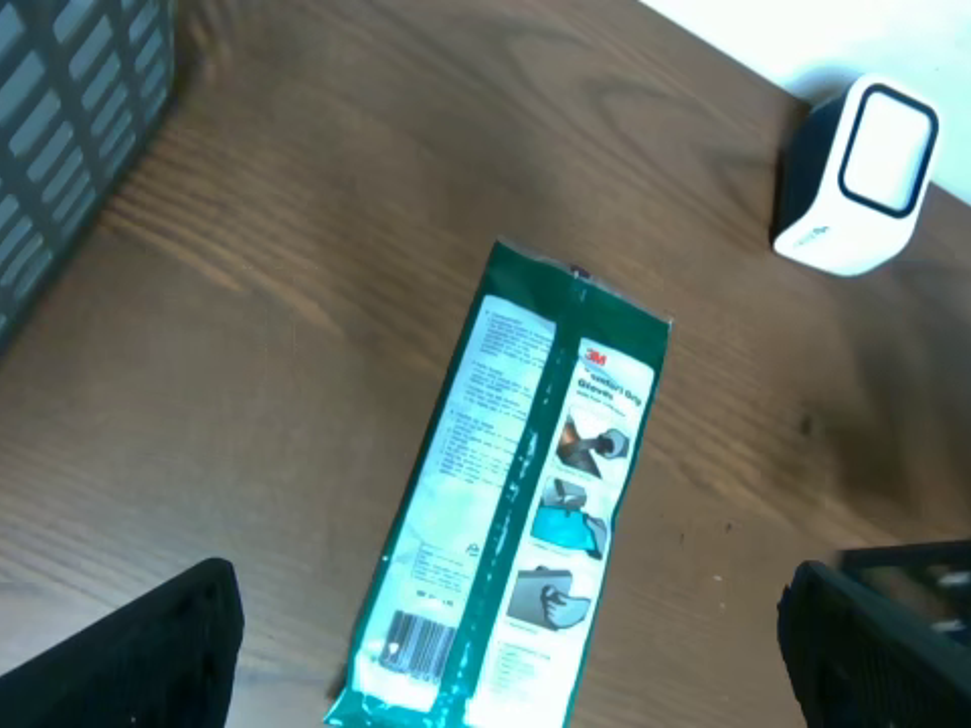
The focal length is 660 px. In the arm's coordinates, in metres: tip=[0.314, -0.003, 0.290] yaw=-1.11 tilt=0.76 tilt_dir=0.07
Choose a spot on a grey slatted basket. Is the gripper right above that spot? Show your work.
Grey slatted basket: at (13, 87)
Going straight down, the gripper lands at: (321, 538)
Offset right in the picture ~ -0.121 m
Offset up in the picture ~ 0.144 m
Picture right, in the arm's axes = (cos(yaw), sin(yaw)) = (cos(-1.11), sin(-1.11)) = (0.445, -0.896)
Picture up, in the arm's axes = (-sin(yaw), cos(yaw)) = (0.896, 0.445)
Move = offset right * picture right + offset up * picture up = -0.121 * (0.445, -0.896) + 0.144 * (0.896, 0.445) = (0.075, 0.172) m
Goal = tip + move = (0.314, -0.003) + (0.075, 0.172) = (0.389, 0.169) m
Distance to move = sqrt(0.075**2 + 0.172**2) = 0.188 m
Lined up (within 0.02 m)? 0.188 >= 0.02, so no
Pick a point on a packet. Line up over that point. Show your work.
Packet: at (476, 619)
Going straight down, the gripper lands at: (321, 538)
Offset right in the picture ~ 0.087 m
Offset up in the picture ~ -0.044 m
Picture right, in the arm's axes = (cos(yaw), sin(yaw)) = (cos(-1.11), sin(-1.11)) = (0.445, -0.896)
Picture up, in the arm's axes = (-sin(yaw), cos(yaw)) = (0.896, 0.445)
Move = offset right * picture right + offset up * picture up = 0.087 * (0.445, -0.896) + (-0.044) * (0.896, 0.445) = (-0.001, -0.098) m
Goal = tip + move = (0.314, -0.003) + (-0.001, -0.098) = (0.313, -0.101) m
Distance to move = sqrt((-0.001)**2 + (-0.098)**2) = 0.098 m
Lined up before moving (within 0.02 m)? 0.098 >= 0.02, so no
